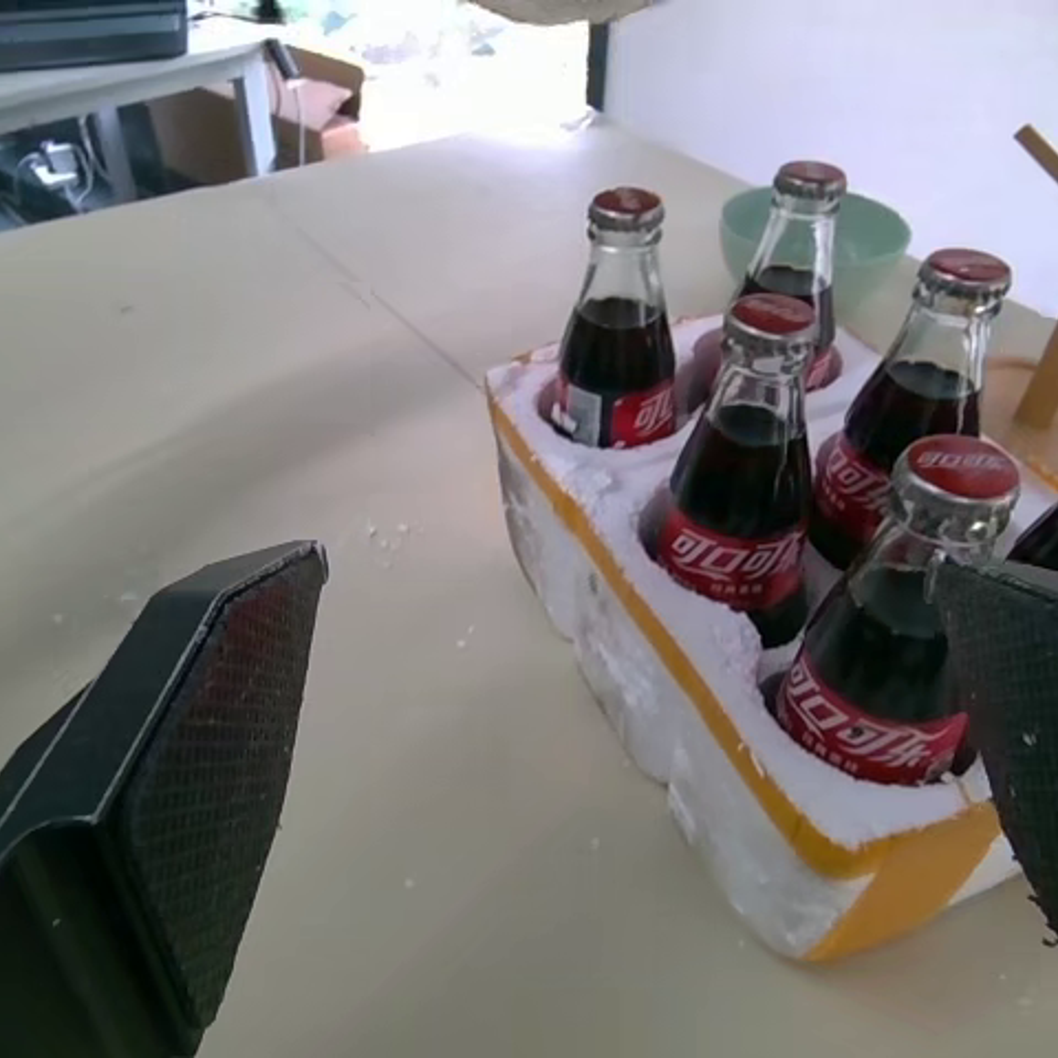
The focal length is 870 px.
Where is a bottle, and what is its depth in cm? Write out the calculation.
Location: (867, 699)
Endpoints: (846, 772), (1002, 451)
Apparent size = √((1002 - 846)² + (772 - 451)²) = 357 px
Physical size ≈ 9.8 cm
Distance = focal length · physical size / apparent size = 870 · 9.8 / 357 = 23.9 cm
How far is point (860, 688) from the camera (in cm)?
23.3
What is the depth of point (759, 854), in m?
0.264
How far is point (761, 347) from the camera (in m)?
0.257
